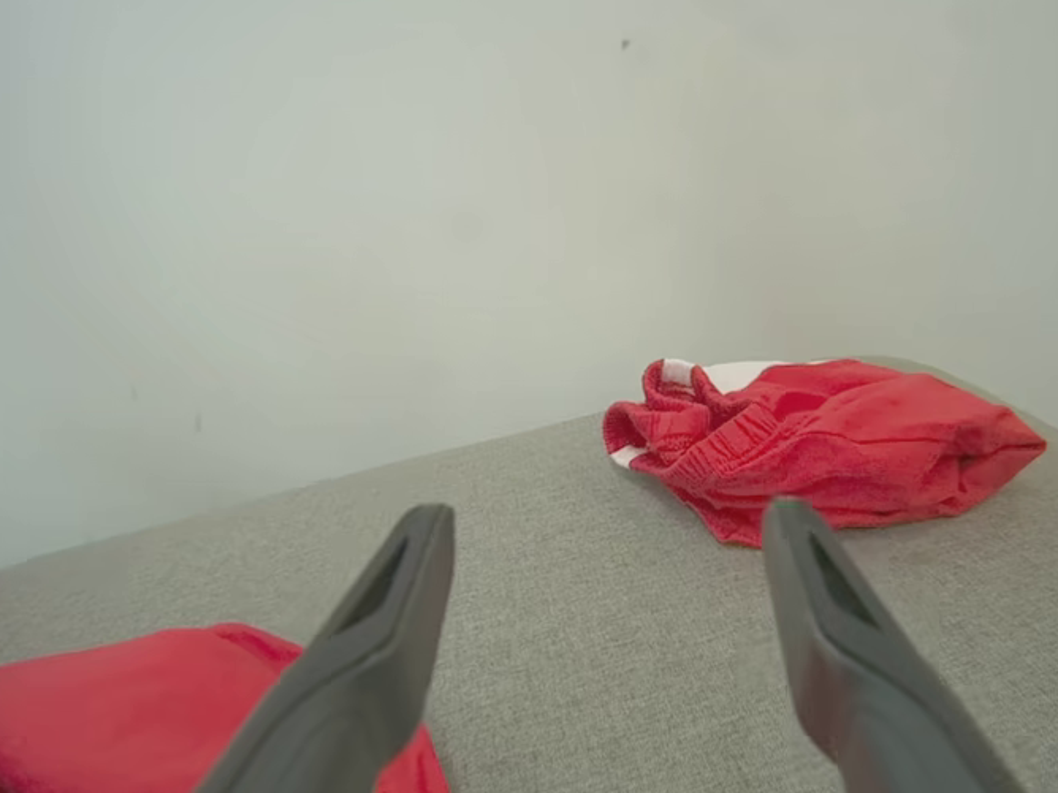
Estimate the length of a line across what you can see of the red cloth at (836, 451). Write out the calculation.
Physical size ≈ 19.1 cm
Endpoints: (613, 454), (1043, 450)
Apparent size = √((1043 − 613)² + (454 − 450)²) = 430 px
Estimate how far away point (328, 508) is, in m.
0.408
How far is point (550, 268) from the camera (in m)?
0.605
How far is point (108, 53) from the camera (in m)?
0.484
